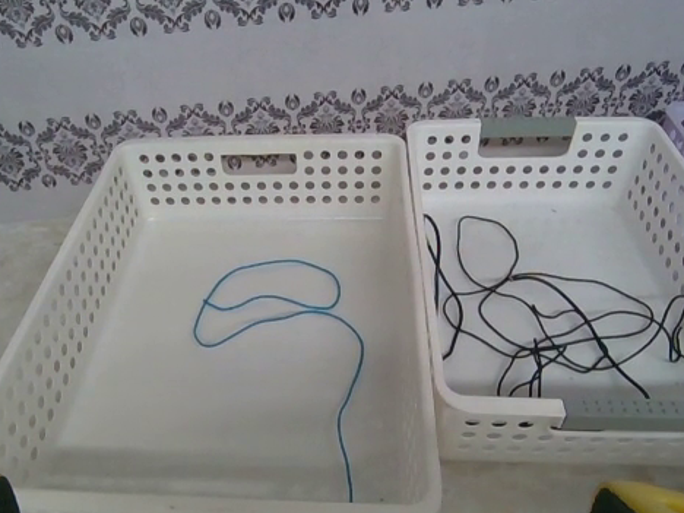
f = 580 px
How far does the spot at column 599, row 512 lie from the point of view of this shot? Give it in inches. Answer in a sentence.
It's roughly 3.6 inches from the lens.

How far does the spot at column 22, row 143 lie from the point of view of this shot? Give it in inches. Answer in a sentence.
It's roughly 20.0 inches from the lens.

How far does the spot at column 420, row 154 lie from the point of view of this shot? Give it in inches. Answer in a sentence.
It's roughly 20.8 inches from the lens.

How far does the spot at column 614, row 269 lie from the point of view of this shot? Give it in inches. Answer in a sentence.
It's roughly 19.4 inches from the lens.

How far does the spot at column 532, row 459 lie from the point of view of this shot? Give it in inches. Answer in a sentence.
It's roughly 14.0 inches from the lens.

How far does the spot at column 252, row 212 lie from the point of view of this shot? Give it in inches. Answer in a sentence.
It's roughly 21.4 inches from the lens.

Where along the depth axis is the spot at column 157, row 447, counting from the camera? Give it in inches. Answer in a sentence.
The camera is 14.6 inches from the spot at column 157, row 447.

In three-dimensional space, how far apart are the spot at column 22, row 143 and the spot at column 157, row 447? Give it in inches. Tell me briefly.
About 12.5 inches, straight-line.

